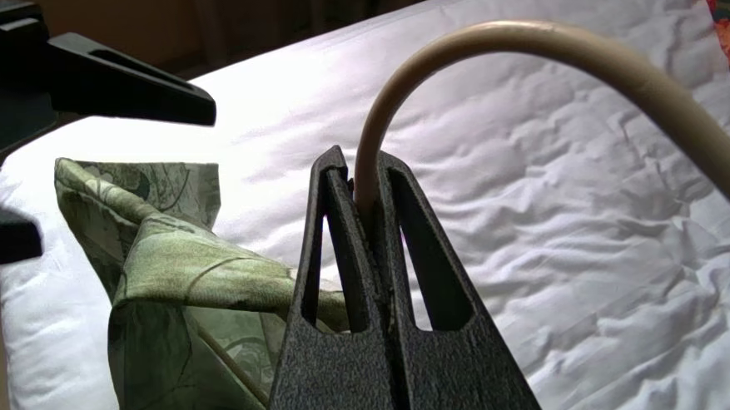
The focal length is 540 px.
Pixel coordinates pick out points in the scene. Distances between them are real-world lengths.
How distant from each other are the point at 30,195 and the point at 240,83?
0.29 m

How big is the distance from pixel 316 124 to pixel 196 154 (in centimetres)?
15.6

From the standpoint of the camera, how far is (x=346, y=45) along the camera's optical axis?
0.76m

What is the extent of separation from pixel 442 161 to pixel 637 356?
286mm

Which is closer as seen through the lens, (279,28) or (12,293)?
(12,293)

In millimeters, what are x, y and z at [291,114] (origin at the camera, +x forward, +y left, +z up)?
(684, 96, 117)

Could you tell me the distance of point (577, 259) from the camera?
23.43 inches

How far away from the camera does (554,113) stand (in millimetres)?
710

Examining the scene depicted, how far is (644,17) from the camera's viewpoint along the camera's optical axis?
817mm

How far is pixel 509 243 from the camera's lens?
60.5 centimetres

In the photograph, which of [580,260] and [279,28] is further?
[279,28]

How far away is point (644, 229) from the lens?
62.3 centimetres

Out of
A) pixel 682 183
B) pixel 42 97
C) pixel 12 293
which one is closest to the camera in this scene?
pixel 42 97

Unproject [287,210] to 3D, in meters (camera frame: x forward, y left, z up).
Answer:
(0.609, 0.090, -0.006)

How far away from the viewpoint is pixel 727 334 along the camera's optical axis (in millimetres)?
560

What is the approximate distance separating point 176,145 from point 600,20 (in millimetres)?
639

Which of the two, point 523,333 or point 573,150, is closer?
point 523,333

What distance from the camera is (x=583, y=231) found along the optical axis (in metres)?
0.61

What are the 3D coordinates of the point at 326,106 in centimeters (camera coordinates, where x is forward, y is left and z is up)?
(69.4, 5.1, 13.0)

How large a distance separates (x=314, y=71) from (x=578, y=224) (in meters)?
0.39

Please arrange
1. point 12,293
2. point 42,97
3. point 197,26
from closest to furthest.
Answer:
point 42,97 < point 12,293 < point 197,26

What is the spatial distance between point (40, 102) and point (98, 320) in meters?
0.39

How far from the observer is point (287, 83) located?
0.71m
